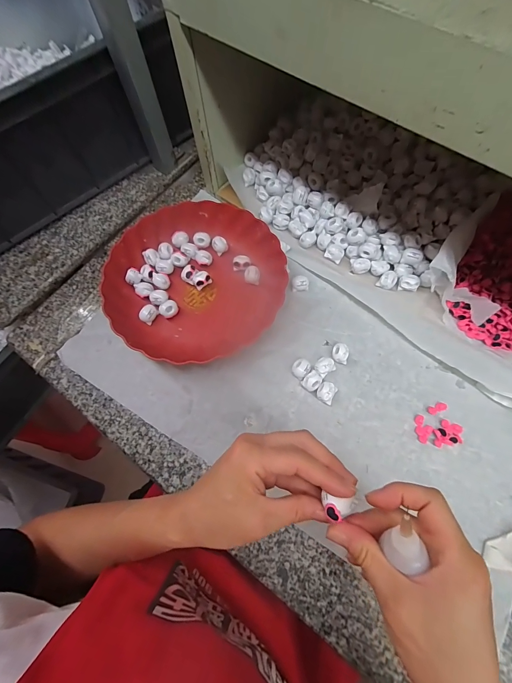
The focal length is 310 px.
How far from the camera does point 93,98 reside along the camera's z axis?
425 mm

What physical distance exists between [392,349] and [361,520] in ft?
0.834

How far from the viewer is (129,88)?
1.368 feet

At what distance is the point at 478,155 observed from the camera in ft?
0.735

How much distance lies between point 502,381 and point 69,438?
1130 mm

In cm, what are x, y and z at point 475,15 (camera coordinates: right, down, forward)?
(13.3, -19.9, 18.8)

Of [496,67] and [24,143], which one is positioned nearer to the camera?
[496,67]

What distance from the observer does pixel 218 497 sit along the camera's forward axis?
215 millimetres

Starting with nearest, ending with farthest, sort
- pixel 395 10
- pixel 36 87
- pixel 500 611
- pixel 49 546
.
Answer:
1. pixel 395 10
2. pixel 49 546
3. pixel 500 611
4. pixel 36 87

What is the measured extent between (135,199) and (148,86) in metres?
0.158

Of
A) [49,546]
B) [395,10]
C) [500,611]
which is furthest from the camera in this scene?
[500,611]

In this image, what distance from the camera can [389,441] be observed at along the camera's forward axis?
37.5 cm

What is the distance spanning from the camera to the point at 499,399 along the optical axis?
1.233ft

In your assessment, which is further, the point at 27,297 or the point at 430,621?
the point at 27,297

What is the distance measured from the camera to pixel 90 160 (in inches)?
18.97

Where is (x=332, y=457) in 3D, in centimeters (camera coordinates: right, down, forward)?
(5.8, 8.8, 23.3)

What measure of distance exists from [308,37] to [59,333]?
44.4 centimetres

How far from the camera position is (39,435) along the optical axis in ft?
3.044

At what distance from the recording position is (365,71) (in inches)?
9.19

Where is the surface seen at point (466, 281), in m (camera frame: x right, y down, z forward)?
(0.283, -0.081, 0.414)

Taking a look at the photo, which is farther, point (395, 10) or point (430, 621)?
point (395, 10)

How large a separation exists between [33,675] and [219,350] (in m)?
0.321

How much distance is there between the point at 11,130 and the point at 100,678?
519 mm
